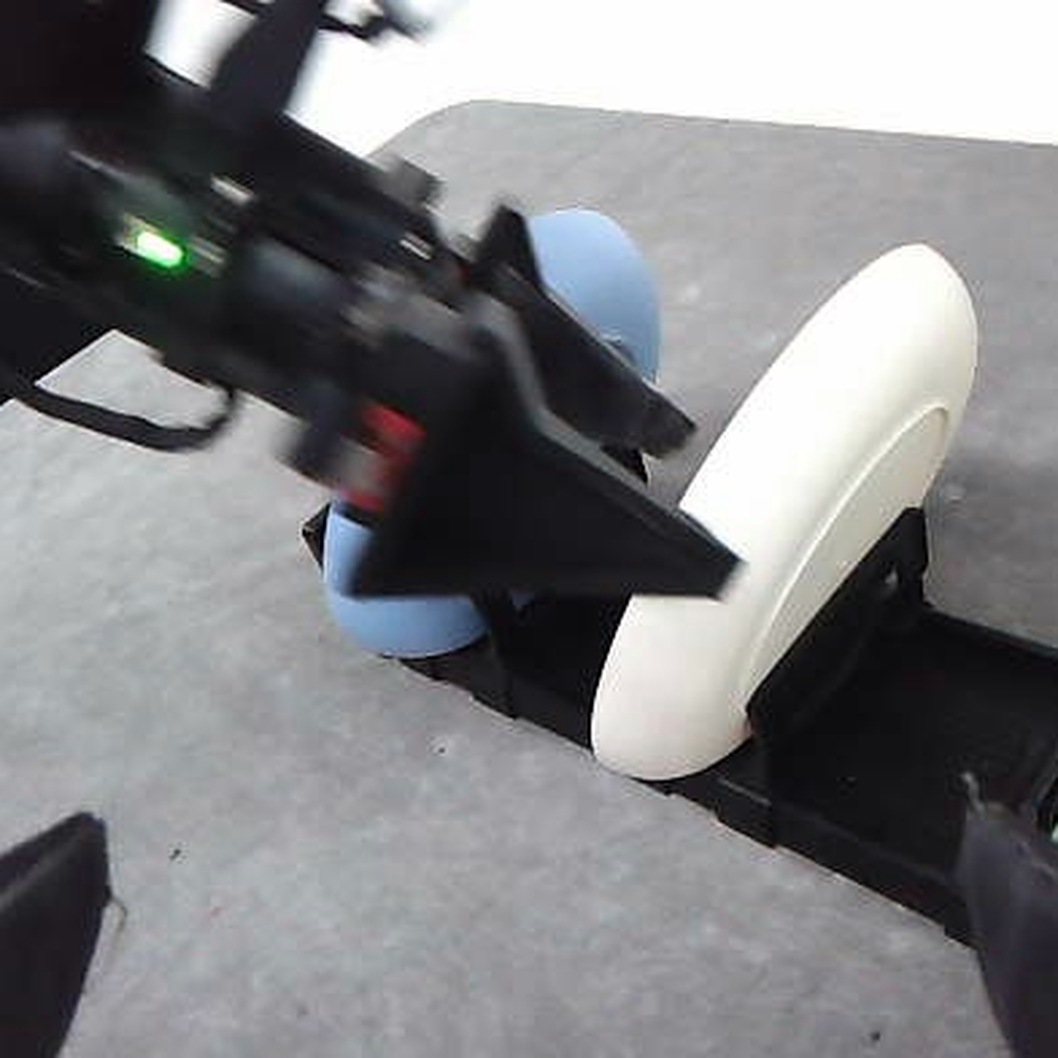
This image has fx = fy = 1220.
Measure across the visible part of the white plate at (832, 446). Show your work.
True span ≈ 18.3 cm
Edges: (603, 759), (959, 280)
Span in the image = √((959 - 603)² + (759 - 280)²) = 597 px
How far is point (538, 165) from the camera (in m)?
0.929
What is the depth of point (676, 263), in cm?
76.2
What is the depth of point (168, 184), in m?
0.257
